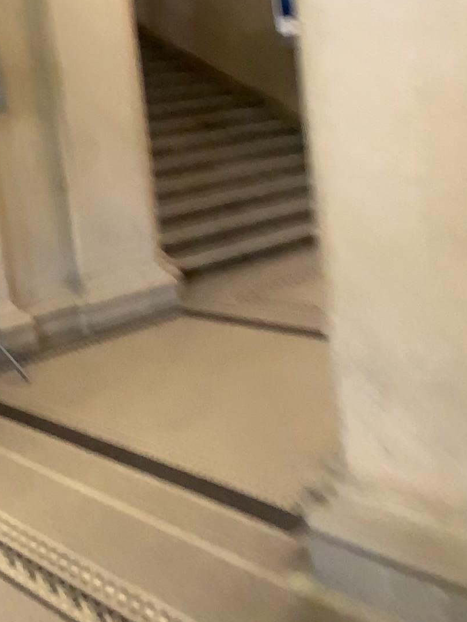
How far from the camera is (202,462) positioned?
3.60 meters

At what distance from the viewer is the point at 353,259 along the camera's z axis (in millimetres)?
2383

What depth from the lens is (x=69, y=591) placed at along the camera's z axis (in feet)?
9.10

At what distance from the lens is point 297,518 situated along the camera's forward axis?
3093mm

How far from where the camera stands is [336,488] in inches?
103

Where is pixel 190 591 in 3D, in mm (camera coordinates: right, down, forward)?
(-126, 797, 2714)

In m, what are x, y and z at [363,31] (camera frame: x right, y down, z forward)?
(0.31, -0.67, 2.18)

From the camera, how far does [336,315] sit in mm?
2484

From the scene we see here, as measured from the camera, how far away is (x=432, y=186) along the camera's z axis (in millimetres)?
2162

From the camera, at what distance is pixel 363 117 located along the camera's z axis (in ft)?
7.40

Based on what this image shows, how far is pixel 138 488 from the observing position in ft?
11.3
